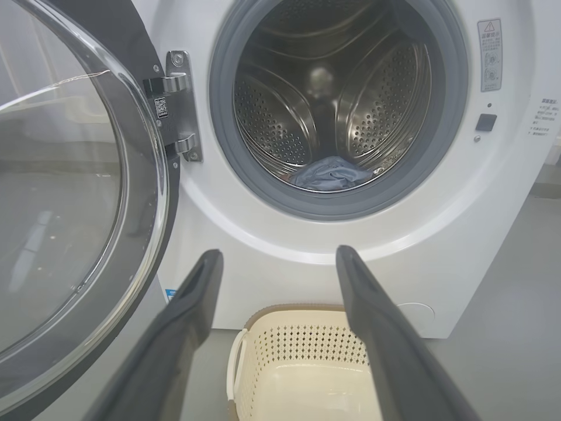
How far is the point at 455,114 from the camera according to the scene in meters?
0.37

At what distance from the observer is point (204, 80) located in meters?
0.37

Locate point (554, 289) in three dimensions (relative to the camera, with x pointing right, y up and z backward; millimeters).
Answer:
(758, -217, -734)

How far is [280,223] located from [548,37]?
0.41 metres

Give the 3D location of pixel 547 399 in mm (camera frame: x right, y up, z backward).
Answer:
(508, -358, -486)

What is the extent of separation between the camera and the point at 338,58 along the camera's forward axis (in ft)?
2.14

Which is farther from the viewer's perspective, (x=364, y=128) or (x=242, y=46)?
(x=364, y=128)

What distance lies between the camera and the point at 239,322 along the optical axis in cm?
57.5

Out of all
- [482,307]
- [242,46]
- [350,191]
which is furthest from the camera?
[482,307]

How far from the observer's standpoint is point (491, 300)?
0.70 meters

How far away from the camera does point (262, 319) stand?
49.3cm

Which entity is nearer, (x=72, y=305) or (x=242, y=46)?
(x=72, y=305)

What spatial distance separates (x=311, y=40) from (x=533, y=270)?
0.89 m

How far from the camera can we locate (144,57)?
30.0 centimetres

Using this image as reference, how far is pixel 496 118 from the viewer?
1.206 ft

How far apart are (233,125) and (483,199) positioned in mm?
376

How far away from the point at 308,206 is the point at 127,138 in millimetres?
273
